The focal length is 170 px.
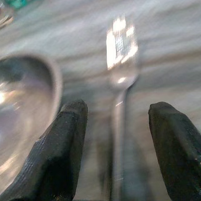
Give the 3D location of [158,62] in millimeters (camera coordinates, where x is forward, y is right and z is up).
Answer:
(131, 45, 30)

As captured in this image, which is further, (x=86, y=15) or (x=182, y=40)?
(x=86, y=15)

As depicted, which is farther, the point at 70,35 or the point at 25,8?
the point at 25,8

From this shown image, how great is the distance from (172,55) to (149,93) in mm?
39

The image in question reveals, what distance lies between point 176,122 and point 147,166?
1.17 inches

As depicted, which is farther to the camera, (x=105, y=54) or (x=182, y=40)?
(x=105, y=54)

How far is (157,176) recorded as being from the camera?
0.082 meters

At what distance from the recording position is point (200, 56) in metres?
0.120

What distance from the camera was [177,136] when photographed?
0.066 metres

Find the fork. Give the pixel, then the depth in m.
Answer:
(118, 80), 0.134 m

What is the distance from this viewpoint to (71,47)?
190 millimetres

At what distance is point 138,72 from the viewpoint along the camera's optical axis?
13.1cm

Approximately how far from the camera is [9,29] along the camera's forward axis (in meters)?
0.303

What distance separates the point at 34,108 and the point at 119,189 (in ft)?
0.306

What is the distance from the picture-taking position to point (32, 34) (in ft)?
0.835

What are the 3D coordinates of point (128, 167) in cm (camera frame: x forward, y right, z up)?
(9.2, 1.5, -3.6)

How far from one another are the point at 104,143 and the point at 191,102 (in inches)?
2.27

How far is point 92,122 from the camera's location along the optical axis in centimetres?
11.8
